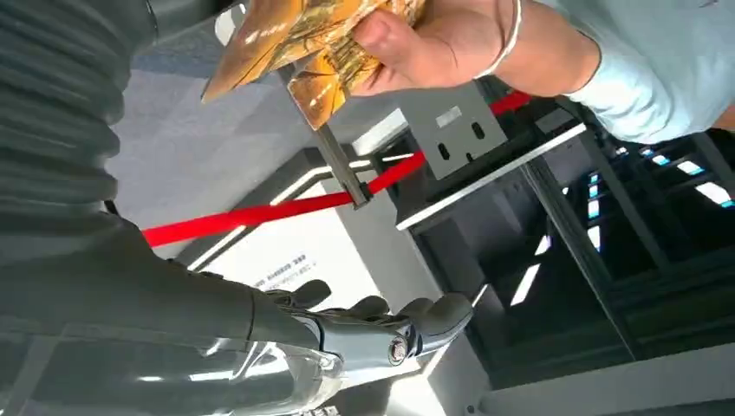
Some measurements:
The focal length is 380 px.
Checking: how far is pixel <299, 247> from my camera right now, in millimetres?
Maybe 3407 millimetres.

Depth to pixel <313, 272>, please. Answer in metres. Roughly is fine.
Its depth is about 3.38 metres.

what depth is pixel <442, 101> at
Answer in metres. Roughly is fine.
Close to 1.03 metres.

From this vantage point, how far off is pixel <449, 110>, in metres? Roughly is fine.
Looks like 1.02 metres.

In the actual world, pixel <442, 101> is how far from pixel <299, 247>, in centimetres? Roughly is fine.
It's about 259 centimetres.

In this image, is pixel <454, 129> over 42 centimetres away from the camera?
Yes

